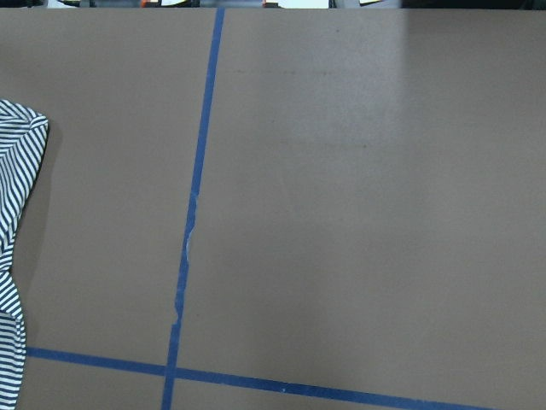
estimated 3D distance, point (186, 135) to point (258, 38): 137 millimeters
depth at point (451, 333): 368 millimeters
point (258, 38) distance from viewpoint: 445 millimeters
point (221, 300) depth estimate: 398 millimeters
point (51, 231) camera depth: 435 millimeters
point (186, 135) observed depth: 435 millimeters
distance from camera to point (162, 39): 460 millimeters
